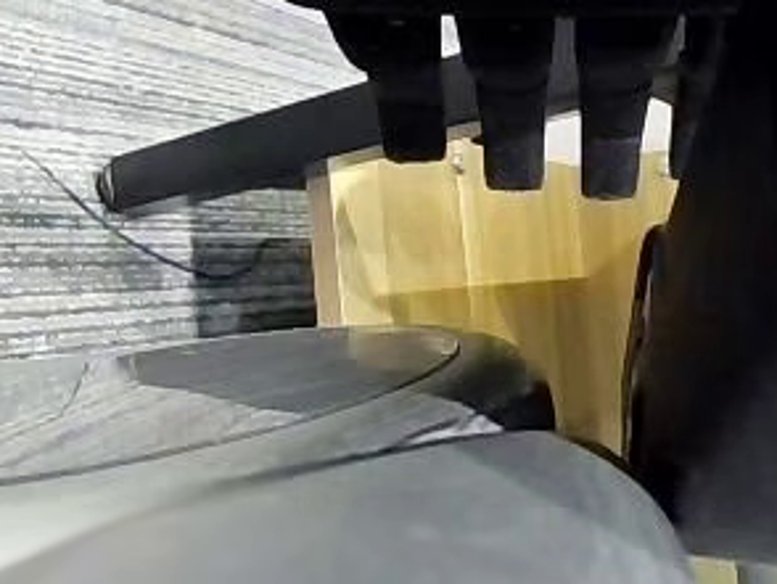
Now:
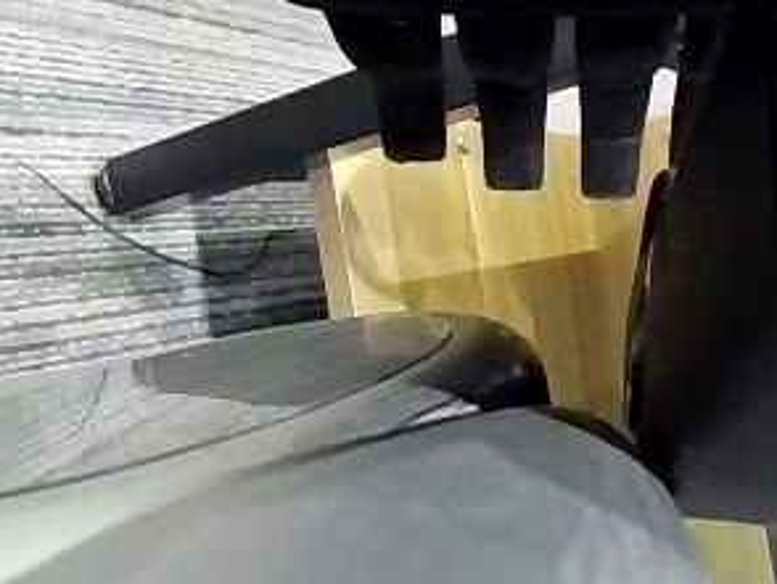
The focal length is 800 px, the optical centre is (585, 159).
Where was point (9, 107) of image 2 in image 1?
[20, 100]
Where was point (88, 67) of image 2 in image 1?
[100, 67]
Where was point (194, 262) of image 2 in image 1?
[187, 264]
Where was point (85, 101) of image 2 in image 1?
[95, 100]
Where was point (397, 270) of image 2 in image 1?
[388, 284]
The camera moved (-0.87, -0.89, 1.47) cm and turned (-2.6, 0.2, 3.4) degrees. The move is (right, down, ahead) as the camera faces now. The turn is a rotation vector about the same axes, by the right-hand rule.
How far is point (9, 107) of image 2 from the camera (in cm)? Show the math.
Match in image 1: (20, 100)
Lens distortion: small
With the camera's turn undone = (20, 100) rotated by (2.6, -0.2, -3.4) degrees = (10, 97)
Parallax in y = 97 - 107 = -10 px
Pixels from centre = 97 - 159 = -62 px
Depth = (focal length · move down - pixels from centre · move ahead) / parallax = (800 · (-0.89) - (-62) · 1.47) / (-10) = (-712 - (-91.14)) / (-10) = -620.86 / (-10) = 62.1 cm
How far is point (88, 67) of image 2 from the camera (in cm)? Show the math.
Match in image 1: (100, 67)
Lens distortion: small
With the camera's turn undone = (100, 67) rotated by (2.6, -0.2, -3.4) degrees = (88, 59)
Parallax in y = 59 - 67 = -8 px, too small to triangulate
Depth ≈ 66.7 cm
